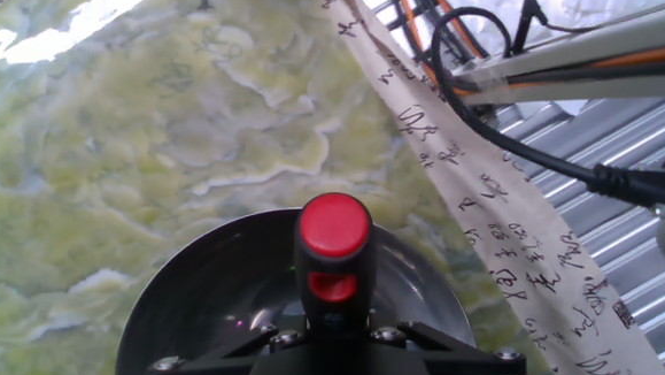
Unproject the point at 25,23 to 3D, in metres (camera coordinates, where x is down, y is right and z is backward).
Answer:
(-0.152, -0.284, -0.488)

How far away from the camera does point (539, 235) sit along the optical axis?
1.681 ft

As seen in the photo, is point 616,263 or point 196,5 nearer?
point 196,5

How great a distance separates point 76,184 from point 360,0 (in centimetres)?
32.1

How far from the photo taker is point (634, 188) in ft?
0.46

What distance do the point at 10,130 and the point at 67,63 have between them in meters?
0.08

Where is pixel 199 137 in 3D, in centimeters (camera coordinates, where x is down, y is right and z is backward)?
(-4.8, -12.8, -50.4)

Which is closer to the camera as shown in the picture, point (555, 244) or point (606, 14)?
point (606, 14)

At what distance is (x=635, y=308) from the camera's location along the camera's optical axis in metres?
0.54

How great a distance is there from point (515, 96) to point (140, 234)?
0.37 m

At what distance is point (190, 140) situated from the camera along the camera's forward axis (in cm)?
50.4

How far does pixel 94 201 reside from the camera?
510mm

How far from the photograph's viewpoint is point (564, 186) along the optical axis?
520mm

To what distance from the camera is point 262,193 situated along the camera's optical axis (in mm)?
512

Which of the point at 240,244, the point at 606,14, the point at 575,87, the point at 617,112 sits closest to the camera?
the point at 575,87

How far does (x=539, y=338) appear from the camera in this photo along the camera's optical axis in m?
0.53

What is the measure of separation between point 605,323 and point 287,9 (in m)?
0.45

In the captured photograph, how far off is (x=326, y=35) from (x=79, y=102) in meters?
0.24

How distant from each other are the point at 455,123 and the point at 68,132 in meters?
0.37

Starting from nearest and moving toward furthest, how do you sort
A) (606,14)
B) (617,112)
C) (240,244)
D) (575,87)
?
(575,87) < (240,244) < (606,14) < (617,112)

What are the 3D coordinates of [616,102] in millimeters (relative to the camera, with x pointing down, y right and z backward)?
(-84, 283, -511)

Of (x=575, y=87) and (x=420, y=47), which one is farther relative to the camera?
(x=420, y=47)

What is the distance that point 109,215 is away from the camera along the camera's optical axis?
1.679 feet
